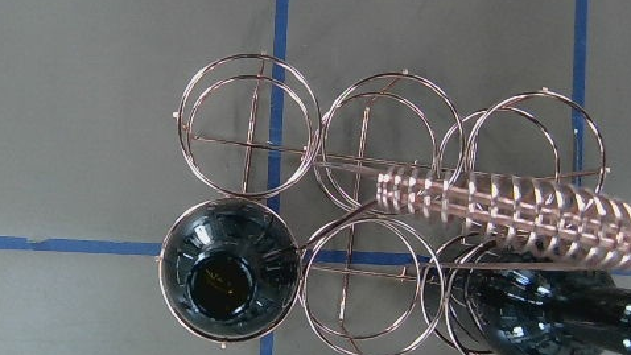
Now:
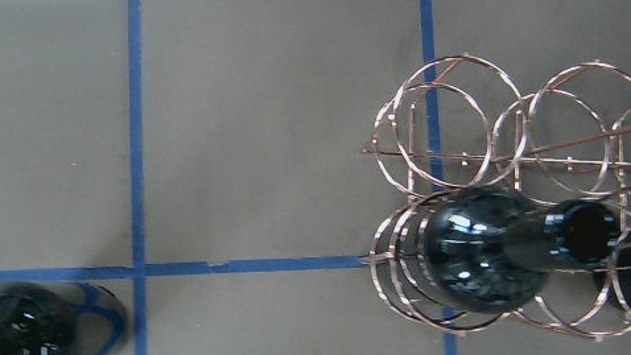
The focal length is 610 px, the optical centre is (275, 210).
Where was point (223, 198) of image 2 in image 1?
[48, 173]
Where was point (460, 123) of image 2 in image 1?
[304, 115]
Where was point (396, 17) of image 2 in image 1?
out of view
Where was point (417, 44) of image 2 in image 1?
[269, 26]
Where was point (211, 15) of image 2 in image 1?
out of view
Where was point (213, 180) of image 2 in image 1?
[39, 153]
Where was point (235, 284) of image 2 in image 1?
[53, 262]
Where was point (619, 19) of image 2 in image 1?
[491, 15]
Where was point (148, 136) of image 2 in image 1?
out of view
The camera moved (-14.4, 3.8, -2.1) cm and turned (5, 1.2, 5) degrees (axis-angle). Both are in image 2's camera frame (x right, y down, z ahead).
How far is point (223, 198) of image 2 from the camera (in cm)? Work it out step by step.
In image 1: (48, 173)
Lens distortion: small
Corrected for the turn = (48, 173) rotated by (-5, -1.2, -5) degrees = (33, 247)
Shift in x = 33 - 223 = -190 px
Pixels from centre = 33 - 275 = -242 px
Depth = (focal length * move right - pixels from centre * move ahead) / shift = (610 * (-14.4) - (-242) * (-2.1)) / (-190) = (-8784 - 508.2) / (-190) = -9292.2 / (-190) = 48.9 cm
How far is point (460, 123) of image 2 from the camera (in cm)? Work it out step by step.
In image 1: (304, 115)
Lens distortion: small
Corrected for the turn = (304, 115) rotated by (-5, -1.2, -5) degrees = (285, 167)
Shift in x = 285 - 460 = -175 px
Pixels from centre = 285 - 275 = 10 px
Depth = (focal length * move right - pixels from centre * move ahead) / shift = (610 * (-14.4) - 10 * (-2.1)) / (-175) = (-8784 - (-21)) / (-175) = -8763 / (-175) = 50.1 cm
